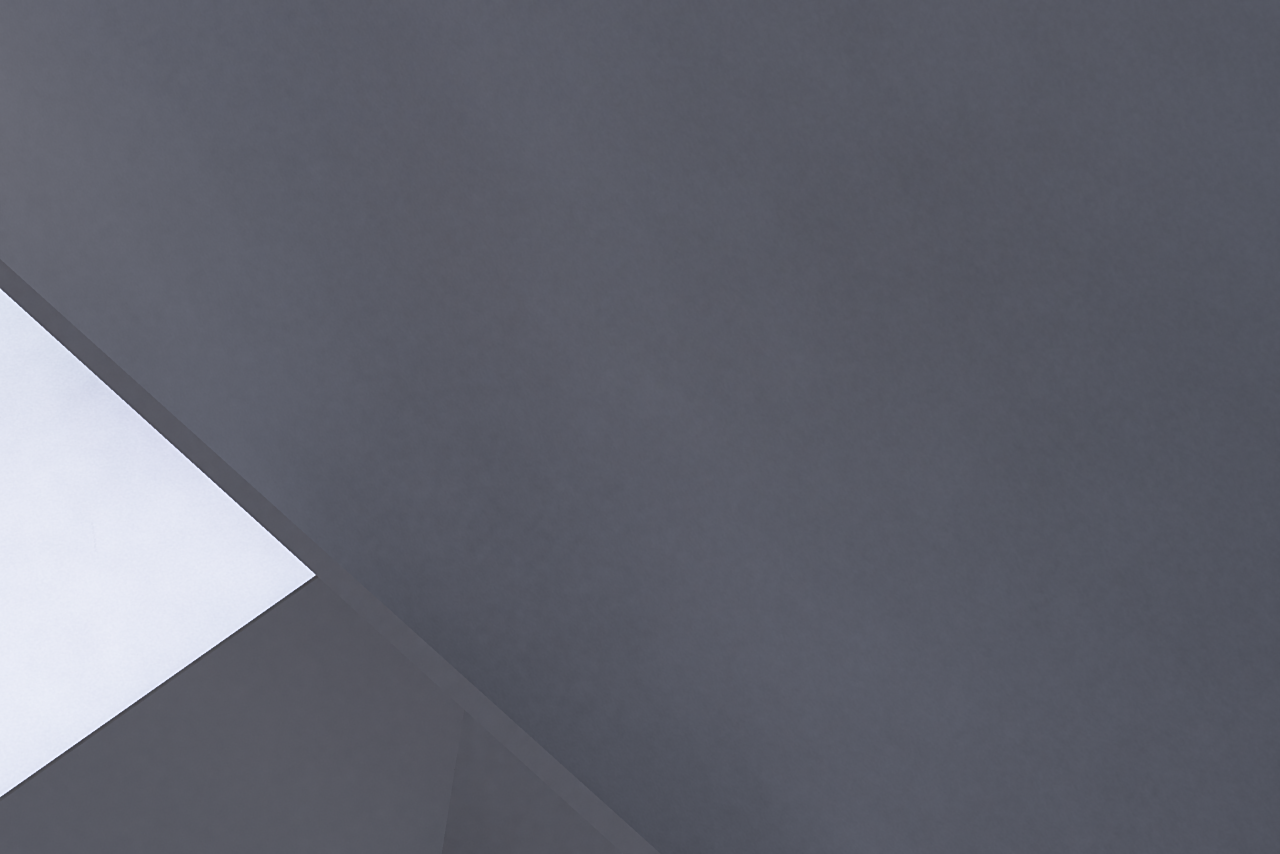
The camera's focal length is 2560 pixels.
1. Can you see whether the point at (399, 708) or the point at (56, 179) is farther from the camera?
Probably the point at (399, 708).
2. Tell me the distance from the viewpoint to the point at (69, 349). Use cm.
Approximately 55.1 cm.
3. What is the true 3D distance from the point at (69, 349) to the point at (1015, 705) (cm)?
Estimated: 25.4 cm.
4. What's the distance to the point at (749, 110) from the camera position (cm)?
I'd estimate 35.2 cm.
